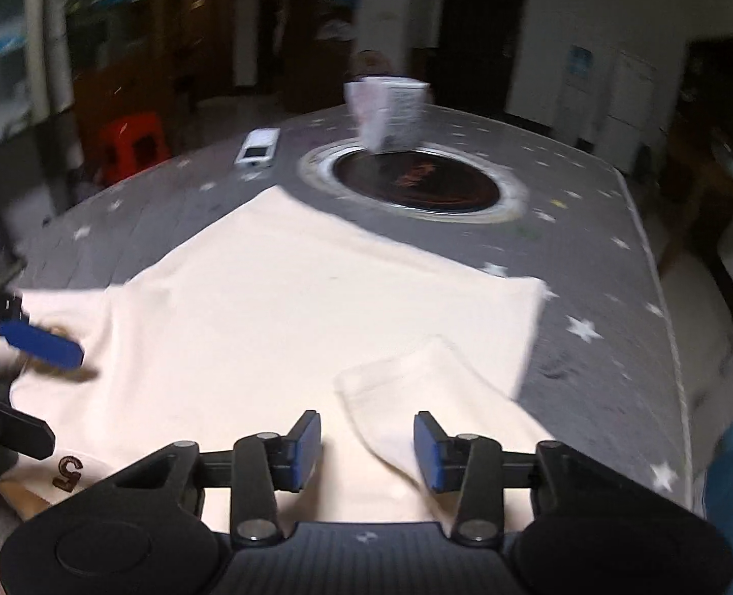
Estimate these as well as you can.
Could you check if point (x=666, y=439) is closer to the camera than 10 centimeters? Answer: No
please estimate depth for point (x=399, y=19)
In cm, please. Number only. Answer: 325.5
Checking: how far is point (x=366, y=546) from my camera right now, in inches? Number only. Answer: 1.9
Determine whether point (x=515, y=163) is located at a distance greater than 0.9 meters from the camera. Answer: No
